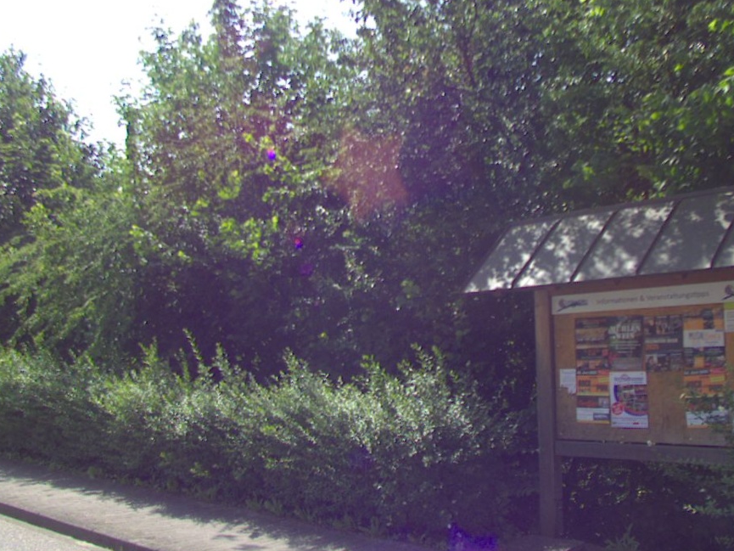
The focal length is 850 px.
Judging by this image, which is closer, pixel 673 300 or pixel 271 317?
pixel 673 300

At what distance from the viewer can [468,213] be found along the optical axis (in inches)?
391

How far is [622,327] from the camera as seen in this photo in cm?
670

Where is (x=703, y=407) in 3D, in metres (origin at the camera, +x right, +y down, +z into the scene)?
(2.45, 0.94, 6.27)

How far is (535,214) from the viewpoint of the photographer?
9148 mm

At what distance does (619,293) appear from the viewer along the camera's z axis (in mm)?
6079

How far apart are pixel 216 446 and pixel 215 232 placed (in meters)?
3.40

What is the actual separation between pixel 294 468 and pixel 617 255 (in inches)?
124

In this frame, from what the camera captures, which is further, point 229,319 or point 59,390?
point 229,319

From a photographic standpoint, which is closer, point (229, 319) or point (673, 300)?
point (673, 300)

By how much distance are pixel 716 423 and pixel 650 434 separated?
19.7 inches

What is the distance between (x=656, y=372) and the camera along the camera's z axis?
21.4 ft

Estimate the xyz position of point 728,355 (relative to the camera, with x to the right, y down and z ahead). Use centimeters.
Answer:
(258, 57, 621)

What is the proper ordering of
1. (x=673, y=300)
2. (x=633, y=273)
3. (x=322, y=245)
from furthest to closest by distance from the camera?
(x=322, y=245)
(x=673, y=300)
(x=633, y=273)

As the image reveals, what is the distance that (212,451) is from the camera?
8053mm

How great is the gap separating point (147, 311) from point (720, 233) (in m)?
7.82

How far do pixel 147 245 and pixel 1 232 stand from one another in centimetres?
776

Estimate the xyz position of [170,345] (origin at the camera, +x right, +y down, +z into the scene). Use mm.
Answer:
(-2926, 1023, 12456)

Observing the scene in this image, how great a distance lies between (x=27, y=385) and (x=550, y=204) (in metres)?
6.82

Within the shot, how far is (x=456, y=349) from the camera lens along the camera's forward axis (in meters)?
9.66

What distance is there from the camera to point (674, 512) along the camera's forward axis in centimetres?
1937

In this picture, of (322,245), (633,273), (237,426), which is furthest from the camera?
(322,245)

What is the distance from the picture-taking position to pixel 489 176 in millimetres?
8887
